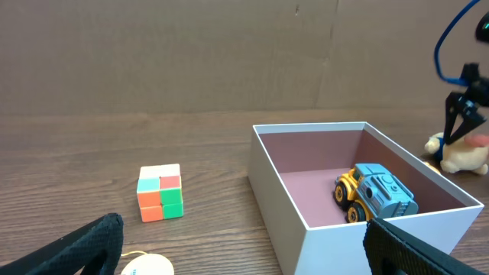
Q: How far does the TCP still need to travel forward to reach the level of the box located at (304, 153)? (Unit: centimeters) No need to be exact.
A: Around 28cm
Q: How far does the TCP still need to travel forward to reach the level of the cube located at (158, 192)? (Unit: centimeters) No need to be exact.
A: Around 16cm
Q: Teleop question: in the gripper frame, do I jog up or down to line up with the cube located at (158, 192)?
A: Down
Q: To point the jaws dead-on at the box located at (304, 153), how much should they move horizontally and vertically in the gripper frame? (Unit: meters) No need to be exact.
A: 0.10m right, then 0.13m down
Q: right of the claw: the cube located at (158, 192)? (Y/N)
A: N
